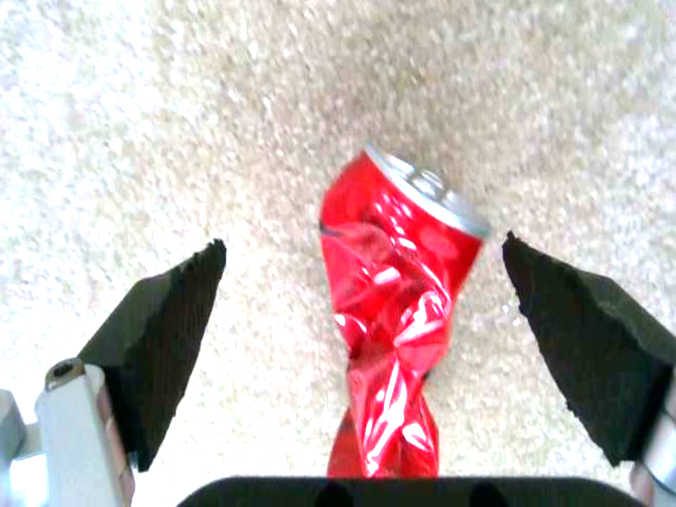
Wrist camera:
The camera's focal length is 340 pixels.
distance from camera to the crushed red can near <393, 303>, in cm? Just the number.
12.5
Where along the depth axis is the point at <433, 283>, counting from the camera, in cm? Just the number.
11.7
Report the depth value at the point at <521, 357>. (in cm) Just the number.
19.2
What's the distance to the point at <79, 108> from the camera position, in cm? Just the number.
15.5
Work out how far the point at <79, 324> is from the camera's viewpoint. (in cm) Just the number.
19.7
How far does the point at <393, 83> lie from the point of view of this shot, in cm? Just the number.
14.6
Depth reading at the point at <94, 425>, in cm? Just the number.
6.4
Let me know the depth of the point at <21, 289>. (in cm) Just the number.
19.0
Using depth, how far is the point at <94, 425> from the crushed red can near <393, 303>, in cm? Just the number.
9.1
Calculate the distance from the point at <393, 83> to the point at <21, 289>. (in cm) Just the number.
21.6
